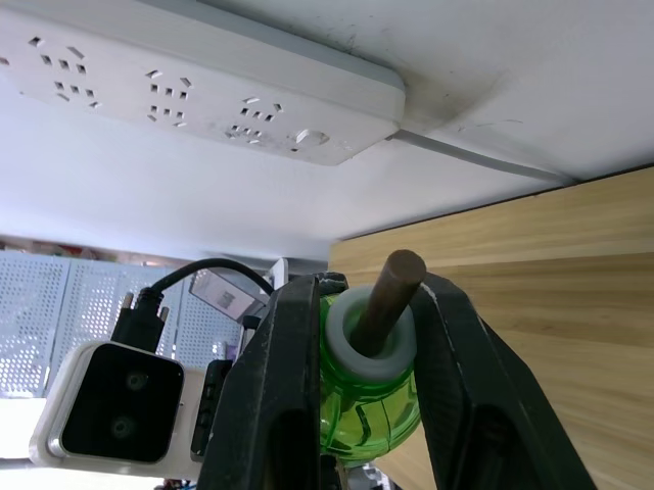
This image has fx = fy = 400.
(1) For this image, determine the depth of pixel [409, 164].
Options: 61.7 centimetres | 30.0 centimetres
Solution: 30.0 centimetres
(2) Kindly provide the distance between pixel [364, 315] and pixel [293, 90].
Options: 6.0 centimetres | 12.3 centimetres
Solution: 12.3 centimetres
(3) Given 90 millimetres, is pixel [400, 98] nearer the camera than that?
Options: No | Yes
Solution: No
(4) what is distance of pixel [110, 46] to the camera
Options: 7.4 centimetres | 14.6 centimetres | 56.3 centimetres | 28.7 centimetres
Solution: 14.6 centimetres
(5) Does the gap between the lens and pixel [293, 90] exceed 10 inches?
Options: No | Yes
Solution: No
